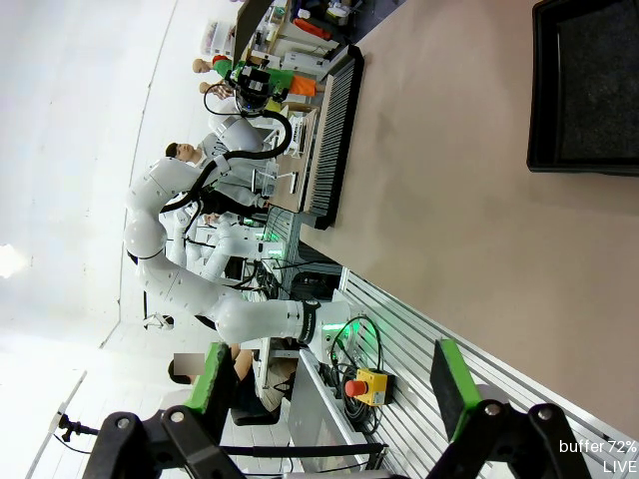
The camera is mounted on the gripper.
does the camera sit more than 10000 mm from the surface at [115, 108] no
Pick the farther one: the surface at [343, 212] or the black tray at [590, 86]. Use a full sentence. Of the surface at [343, 212] and the black tray at [590, 86], the more remote from the camera is the surface at [343, 212].
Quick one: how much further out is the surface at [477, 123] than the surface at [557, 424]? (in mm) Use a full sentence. How much farther the surface at [477, 123] is than the surface at [557, 424] from the camera: 330 mm.
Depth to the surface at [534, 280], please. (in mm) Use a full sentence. The depth of the surface at [534, 280] is 303 mm.
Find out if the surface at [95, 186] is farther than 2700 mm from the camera yes
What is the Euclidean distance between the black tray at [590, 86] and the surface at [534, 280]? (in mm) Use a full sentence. The black tray at [590, 86] and the surface at [534, 280] sit about 193 mm from each other.
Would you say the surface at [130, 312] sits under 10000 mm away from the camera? yes
